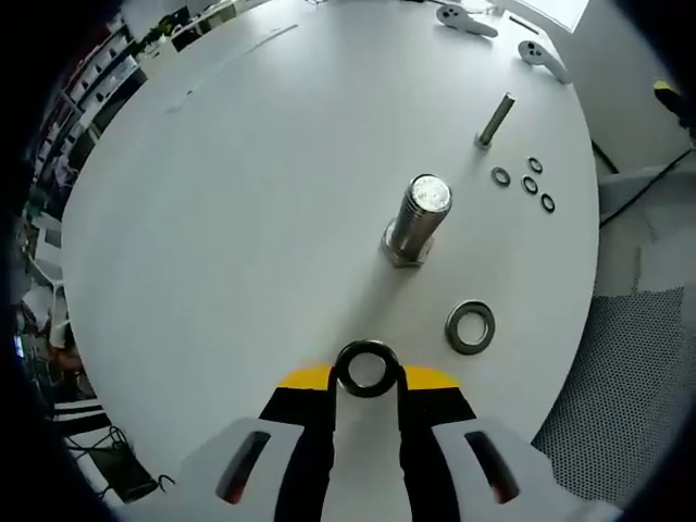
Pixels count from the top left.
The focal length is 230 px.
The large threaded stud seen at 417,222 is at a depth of 9.4 centimetres.
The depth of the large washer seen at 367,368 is 13.3 centimetres.
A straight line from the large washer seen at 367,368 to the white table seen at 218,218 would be 15.8 centimetres long.
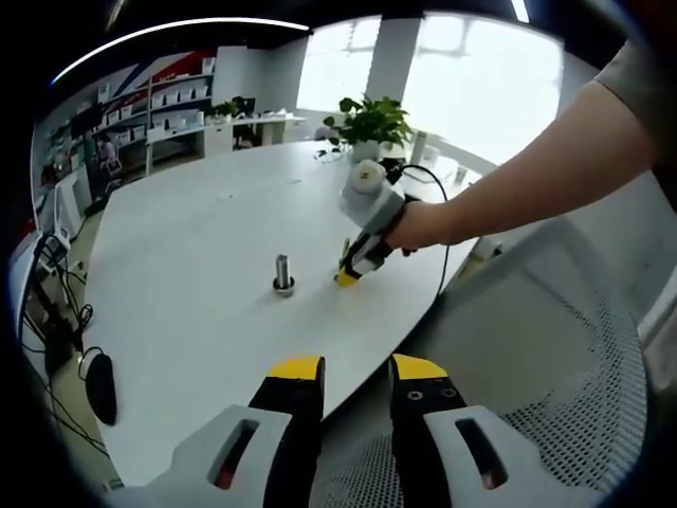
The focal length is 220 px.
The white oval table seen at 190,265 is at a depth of 34.7 centimetres.
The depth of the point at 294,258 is 41.4 centimetres.
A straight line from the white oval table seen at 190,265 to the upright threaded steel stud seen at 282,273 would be 21.1 centimetres long.
